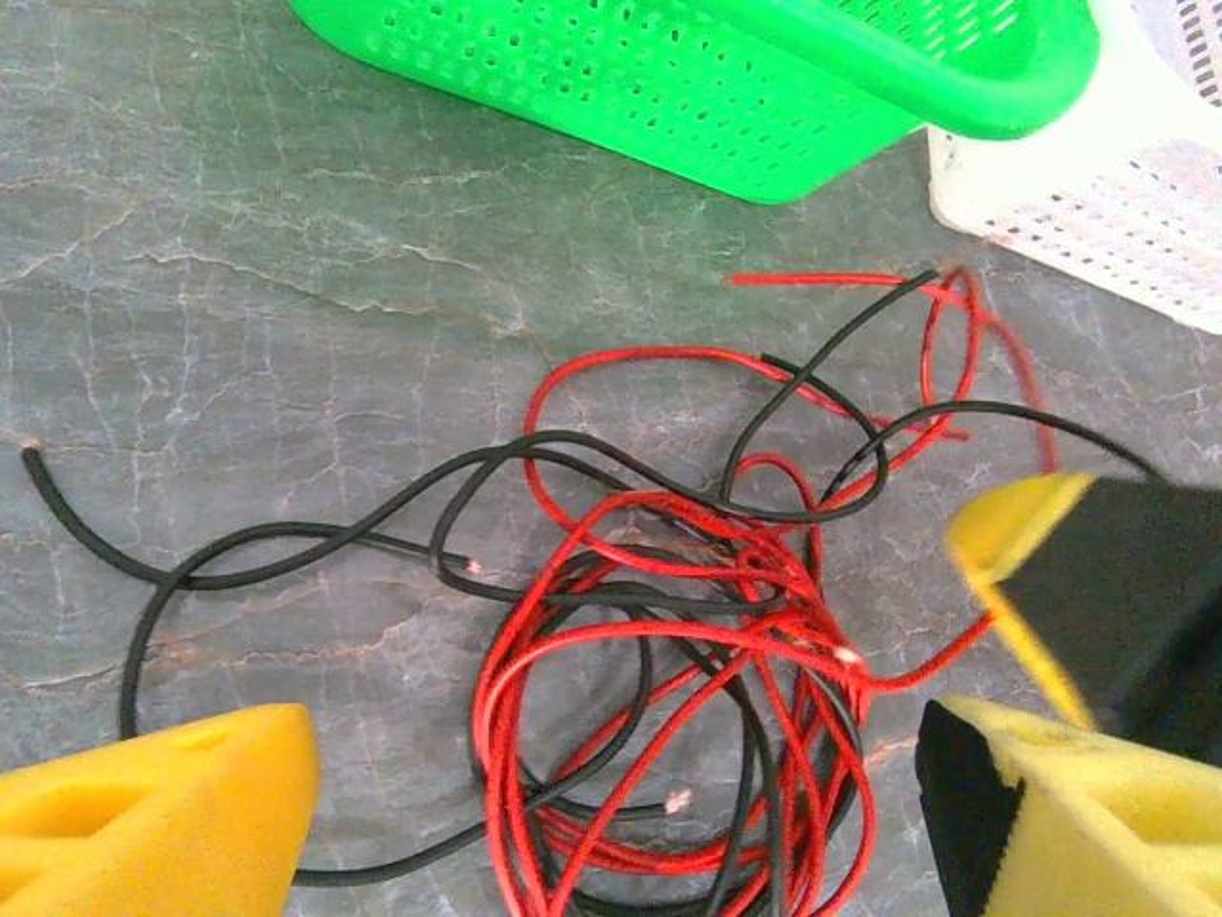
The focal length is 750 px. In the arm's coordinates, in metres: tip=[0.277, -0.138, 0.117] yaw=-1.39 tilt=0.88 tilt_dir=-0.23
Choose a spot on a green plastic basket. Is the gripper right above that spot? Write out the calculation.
Green plastic basket: pixel (753, 100)
Going straight down, the gripper lands at: (430, 730)
Offset right in the image ≈ 0.065 m
Offset up in the image ≈ 0.168 m
Image right, in the arm's axes = (cos(yaw), sin(yaw)) = (cos(-1.39), sin(-1.39)) = (0.180, -0.984)
Image up, in the arm's axes = (-sin(yaw), cos(yaw)) = (0.984, 0.180)
Move = offset right × image right + offset up × image up = 0.065 × (0.180, -0.984) + 0.168 × (0.984, 0.180) = (0.177, -0.034) m
Target = tip + move = (0.277, -0.138) + (0.177, -0.034) = (0.454, -0.172) m
Distance to move = √(0.177² + (-0.034)²) = 0.180 m
Lined up (within 0.02 m)? 0.180 ≥ 0.02, so no
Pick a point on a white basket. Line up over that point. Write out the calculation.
White basket: pixel (1110, 195)
Going straight down, the gripper lands at: (430, 730)
Offset right in the image ≈ 0.213 m
Offset up in the image ≈ 0.178 m
Image right, in the arm's axes = (cos(yaw), sin(yaw)) = (cos(-1.39), sin(-1.39)) = (0.180, -0.984)
Image up, in the arm's axes = (-sin(yaw), cos(yaw)) = (0.984, 0.180)
Move = offset right × image right + offset up × image up = 0.213 × (0.180, -0.984) + 0.178 × (0.984, 0.180) = (0.213, -0.178) m
Target = tip + move = (0.277, -0.138) + (0.213, -0.178) = (0.490, -0.316) m
Distance to move = √(0.213² + (-0.178)²) = 0.278 m
Lined up already (within 0.02 m)? 0.278 ≥ 0.02, so no
